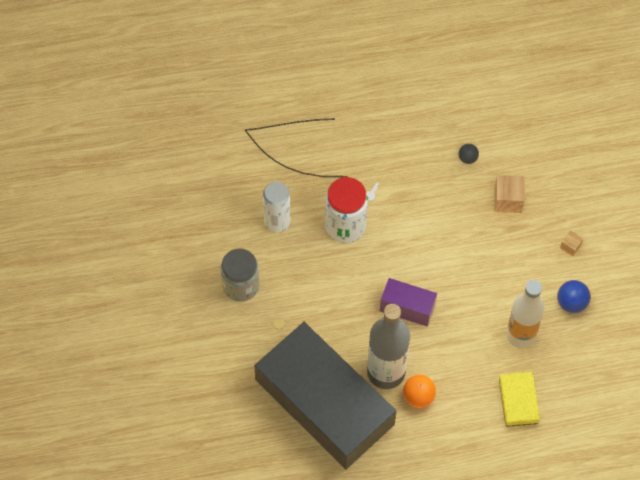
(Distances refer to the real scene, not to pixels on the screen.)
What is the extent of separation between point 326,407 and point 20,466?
0.599 metres

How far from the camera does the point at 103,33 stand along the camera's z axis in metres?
3.970

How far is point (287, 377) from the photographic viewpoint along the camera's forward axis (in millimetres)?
3551

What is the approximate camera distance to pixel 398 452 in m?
3.575

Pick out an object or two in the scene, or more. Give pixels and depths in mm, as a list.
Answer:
- cube (571, 243): 3730 mm
- jar (346, 210): 3631 mm

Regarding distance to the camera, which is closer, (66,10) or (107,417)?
(107,417)

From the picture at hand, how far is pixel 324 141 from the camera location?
3.862 meters

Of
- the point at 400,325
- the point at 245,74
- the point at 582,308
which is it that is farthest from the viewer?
the point at 245,74

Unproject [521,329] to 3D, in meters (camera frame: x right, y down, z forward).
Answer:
(0.389, 0.173, 3.585)

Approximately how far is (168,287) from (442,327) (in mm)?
553

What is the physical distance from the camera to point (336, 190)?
143.69 inches

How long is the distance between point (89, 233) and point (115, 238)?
0.178ft

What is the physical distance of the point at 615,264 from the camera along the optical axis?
12.289 ft

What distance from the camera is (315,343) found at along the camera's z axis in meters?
3.581

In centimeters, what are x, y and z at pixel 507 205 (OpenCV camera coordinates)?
(38.0, -7.0, 376.5)

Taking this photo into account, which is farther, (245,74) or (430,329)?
(245,74)

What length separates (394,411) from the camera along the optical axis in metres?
3.522

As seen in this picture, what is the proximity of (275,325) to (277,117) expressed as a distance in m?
0.471
